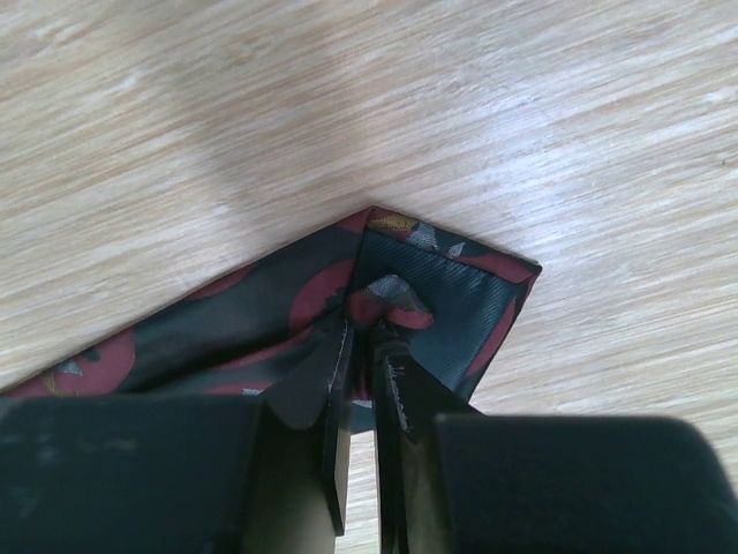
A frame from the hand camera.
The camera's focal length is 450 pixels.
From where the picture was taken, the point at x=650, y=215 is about fourteen centimetres away.
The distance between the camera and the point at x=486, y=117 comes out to twelve centimetres.
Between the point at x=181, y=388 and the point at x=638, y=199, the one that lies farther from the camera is the point at x=181, y=388.
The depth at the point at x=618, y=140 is thirteen centimetres.
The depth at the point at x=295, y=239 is fourteen centimetres.
